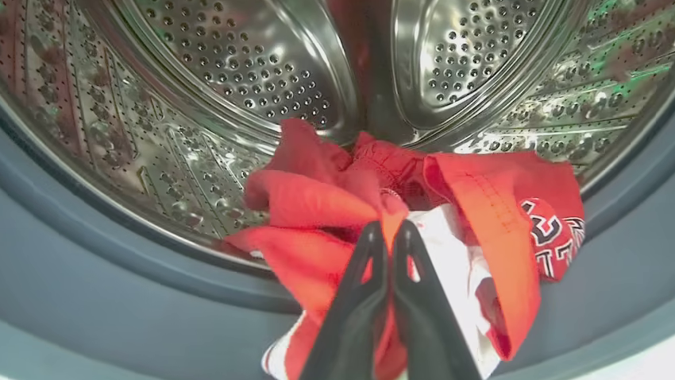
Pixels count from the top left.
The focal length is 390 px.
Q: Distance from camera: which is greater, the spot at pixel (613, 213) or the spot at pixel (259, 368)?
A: the spot at pixel (259, 368)
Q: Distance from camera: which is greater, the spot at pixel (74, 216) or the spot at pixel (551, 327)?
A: the spot at pixel (74, 216)
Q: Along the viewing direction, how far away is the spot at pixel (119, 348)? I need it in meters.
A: 0.173 meters
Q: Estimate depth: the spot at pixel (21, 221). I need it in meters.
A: 0.171 meters
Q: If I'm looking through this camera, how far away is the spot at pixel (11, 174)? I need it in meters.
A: 0.172 meters
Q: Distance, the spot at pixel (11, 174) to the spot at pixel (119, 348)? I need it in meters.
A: 0.085 meters
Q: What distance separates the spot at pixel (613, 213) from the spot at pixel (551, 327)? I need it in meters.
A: 0.058 meters
